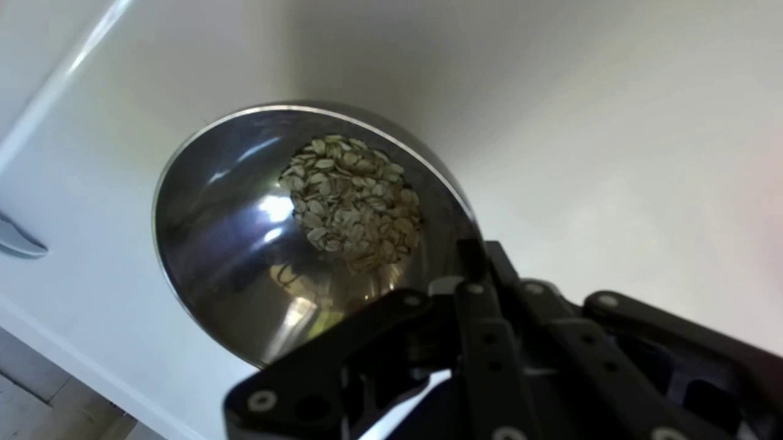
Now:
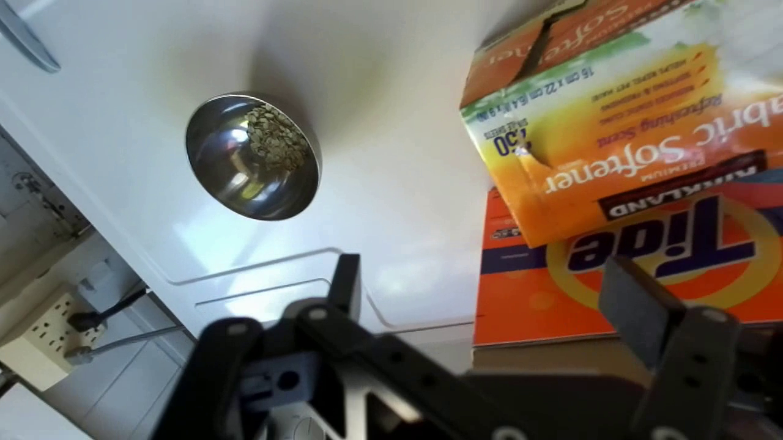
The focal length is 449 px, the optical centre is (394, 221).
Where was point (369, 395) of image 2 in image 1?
on the gripper
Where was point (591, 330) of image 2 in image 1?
out of view
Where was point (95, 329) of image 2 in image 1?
out of view
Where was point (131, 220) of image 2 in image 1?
[186, 413]
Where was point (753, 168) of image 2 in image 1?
out of view
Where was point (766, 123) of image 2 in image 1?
out of view
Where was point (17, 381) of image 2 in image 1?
out of view
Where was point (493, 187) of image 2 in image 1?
out of view
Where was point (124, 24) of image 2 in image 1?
[112, 172]
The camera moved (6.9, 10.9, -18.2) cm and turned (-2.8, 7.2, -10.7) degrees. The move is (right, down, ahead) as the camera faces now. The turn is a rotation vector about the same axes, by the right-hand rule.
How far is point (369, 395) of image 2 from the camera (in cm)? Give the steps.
In image 1: it moves with the camera, so can't triangulate
Depth ~ 9.3 cm
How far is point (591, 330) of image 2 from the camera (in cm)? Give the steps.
In image 1: out of view, so can't triangulate
Depth ~ 25.7 cm
